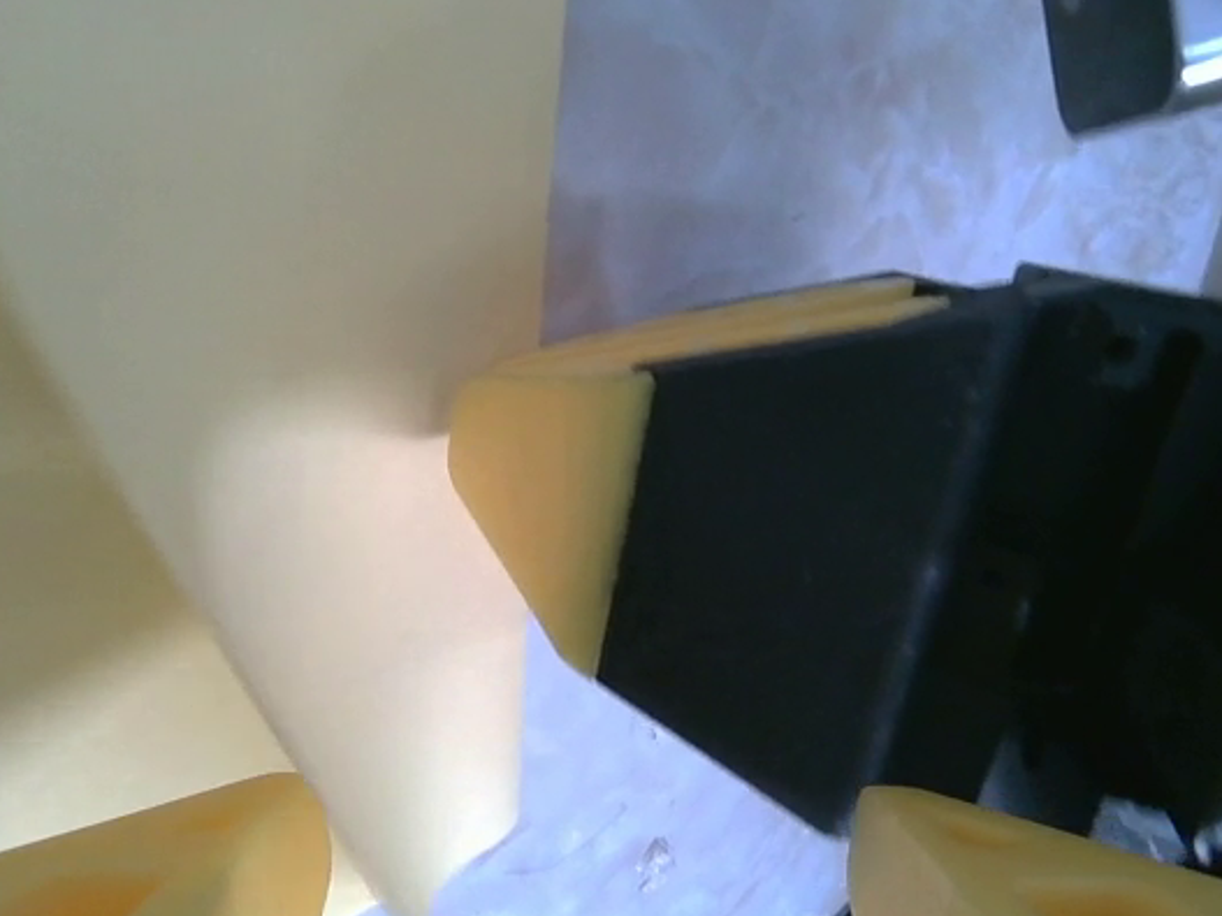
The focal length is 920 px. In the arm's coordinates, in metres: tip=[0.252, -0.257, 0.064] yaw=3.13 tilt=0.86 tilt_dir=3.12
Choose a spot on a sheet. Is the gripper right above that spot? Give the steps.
Sheet: pixel (209, 274)
Going straight down, the gripper lands at: (306, 627)
Offset right in the picture ≈ -0.005 m
Offset up in the picture ≈ 0.049 m
Picture right, in the arm's axes = (cos(yaw), sin(yaw)) = (cos(3.13), sin(3.13)) = (-1.000, 0.012)
Picture up, in the arm's axes = (-sin(yaw), cos(yaw)) = (-0.012, -1.000)
Move = offset right × picture right + offset up × picture up = -0.005 × (-1.000, 0.012) + 0.049 × (-0.012, -1.000) = (0.004, -0.049) m
Target = tip + move = (0.252, -0.257) + (0.004, -0.049) = (0.256, -0.306) m
Distance to move = √(0.004² + (-0.049)²) = 0.049 m
Lined up (within 0.02 m)? 0.049 ≥ 0.02, so no
